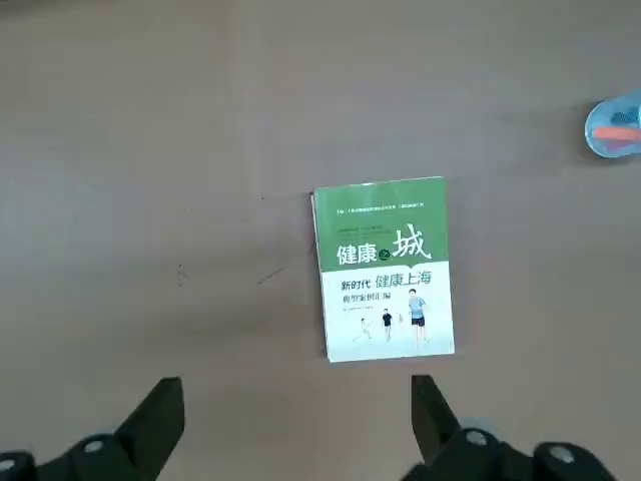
How broad is the green-and-white book @ (382, 269)? Measure in meters. Just the number.
0.175
